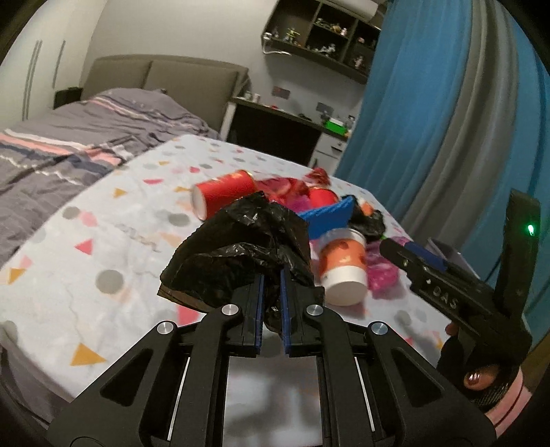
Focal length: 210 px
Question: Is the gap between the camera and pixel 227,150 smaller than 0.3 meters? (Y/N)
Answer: N

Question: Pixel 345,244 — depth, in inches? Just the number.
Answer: 9.8

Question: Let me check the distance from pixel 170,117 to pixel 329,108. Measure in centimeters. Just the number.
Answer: 147.0

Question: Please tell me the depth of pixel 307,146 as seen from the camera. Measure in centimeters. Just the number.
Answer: 154.0

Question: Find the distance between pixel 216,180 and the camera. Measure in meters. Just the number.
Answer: 0.284

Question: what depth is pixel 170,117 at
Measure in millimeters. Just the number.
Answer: 1309

